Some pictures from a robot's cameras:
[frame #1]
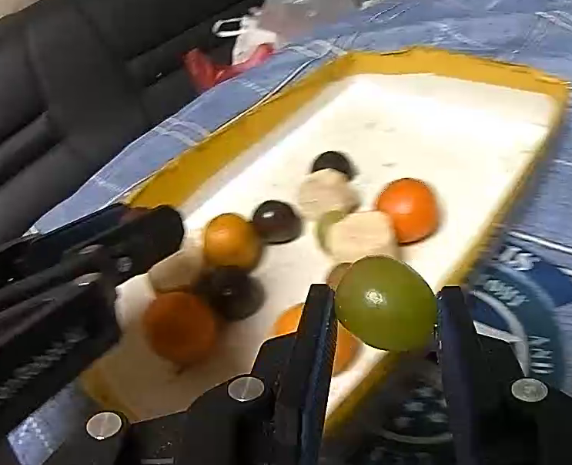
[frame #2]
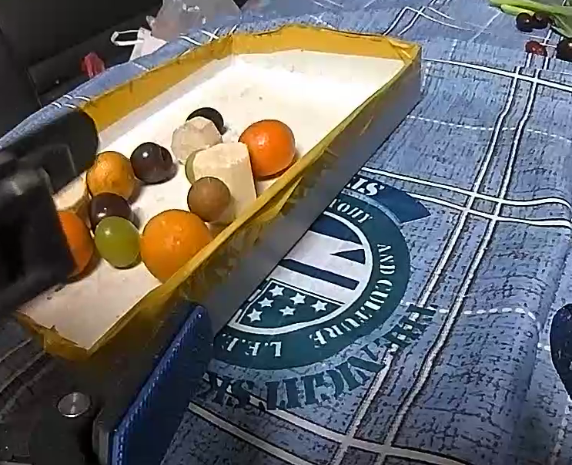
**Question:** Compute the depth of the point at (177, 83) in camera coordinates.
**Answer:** 37.4 cm

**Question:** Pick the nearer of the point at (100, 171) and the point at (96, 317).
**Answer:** The point at (96, 317)

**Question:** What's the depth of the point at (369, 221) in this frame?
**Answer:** 24.4 cm

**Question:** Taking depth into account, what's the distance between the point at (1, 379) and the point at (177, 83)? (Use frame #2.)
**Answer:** 27.2 cm

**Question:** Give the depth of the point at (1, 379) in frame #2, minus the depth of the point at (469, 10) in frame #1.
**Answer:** -24.5 cm

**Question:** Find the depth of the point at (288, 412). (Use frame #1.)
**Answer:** 7.8 cm

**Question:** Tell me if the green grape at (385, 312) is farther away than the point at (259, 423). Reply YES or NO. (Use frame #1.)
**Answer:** YES

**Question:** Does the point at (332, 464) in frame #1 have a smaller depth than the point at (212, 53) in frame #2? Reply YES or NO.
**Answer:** YES

